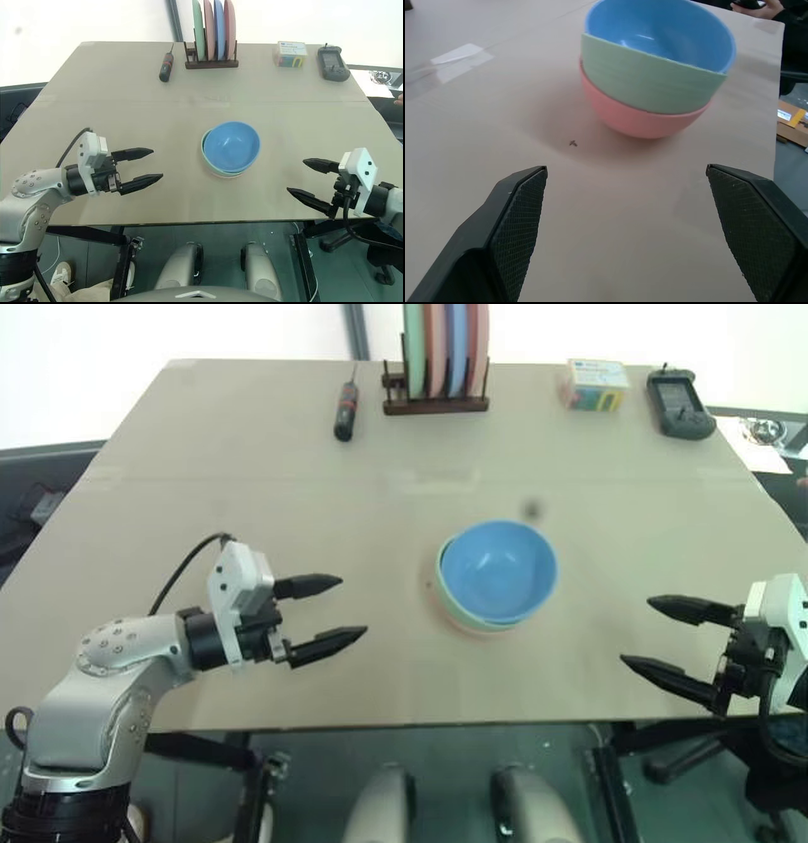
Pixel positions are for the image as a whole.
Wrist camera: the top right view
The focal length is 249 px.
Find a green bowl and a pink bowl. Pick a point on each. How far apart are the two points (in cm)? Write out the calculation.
Green bowl: at (645, 78), depth ~ 18.3 cm
Pink bowl: at (641, 119), depth ~ 21.1 cm
Gap across the image ~ 2.7 cm
Depth gap = 21.1 - 18.3 = 2.8 cm
Total distance = sqrt(gap across the image**2 + depth gap**2) = sqrt(2.7**2 + 2.8**2) = 3.9 cm
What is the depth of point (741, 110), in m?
0.317
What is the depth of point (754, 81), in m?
0.377
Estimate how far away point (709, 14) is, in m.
0.248
